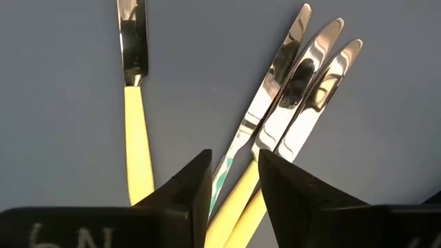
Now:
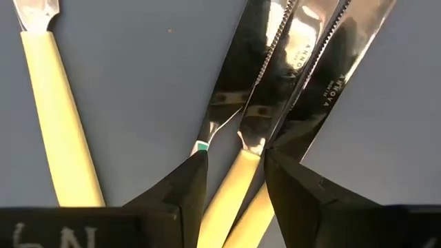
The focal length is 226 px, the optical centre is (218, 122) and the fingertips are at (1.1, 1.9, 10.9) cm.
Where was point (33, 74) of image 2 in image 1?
[127, 113]
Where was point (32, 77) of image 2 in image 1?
[126, 114]
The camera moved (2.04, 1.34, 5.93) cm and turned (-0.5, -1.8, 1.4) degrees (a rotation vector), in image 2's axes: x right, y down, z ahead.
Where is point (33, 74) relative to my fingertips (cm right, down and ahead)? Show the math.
Same point in image 1: (127, 113)
Lens distortion: small
With the camera's turn undone = (127, 113) rotated by (0.5, 1.8, -1.4) degrees = (135, 113)
Shift in x = 135 - 33 = 102 px
Pixels from centre = 135 - 218 = -83 px
Depth = (focal length · move right - pixels from centre · move ahead) / shift = (226 · 2.04 - (-83) · 5.93) / 102 = (461.04 - (-492.19)) / 102 = 953.23 / 102 = 9.3 cm
Right of the camera ≈ -7.8 cm
Down from the camera ≈ -2.0 cm
Offset = (right, down, depth) - fingertips = (-7.8, -2.0, 9.3) - (1.1, 1.9, 10.9) = (-8.9, -3.9, -1.6) cm
If I closed now, would that point be between the fingertips? no
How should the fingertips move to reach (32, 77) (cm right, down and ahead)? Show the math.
Same point in image 1: (126, 114)
Lens distortion: small
With the camera's turn undone = (126, 114) rotated by (0.5, 1.8, -1.4) degrees = (134, 114)
Shift in x = 134 - 32 = 102 px
Pixels from centre = 134 - 218 = -84 px
Depth = (focal length · move right - pixels from centre · move ahead) / shift = (226 · 2.04 - (-84) · 5.93) / 102 = (461.04 - (-498.12)) / 102 = 959.16 / 102 = 9.4 cm
Right of the camera ≈ -7.9 cm
Down from the camera ≈ -1.9 cm
Offset = (right, down, depth) - fingertips = (-7.9, -1.9, 9.4) - (1.1, 1.9, 10.9) = (-9.0, -3.8, -1.5) cm
If I closed now, would that point be between the fingertips? no
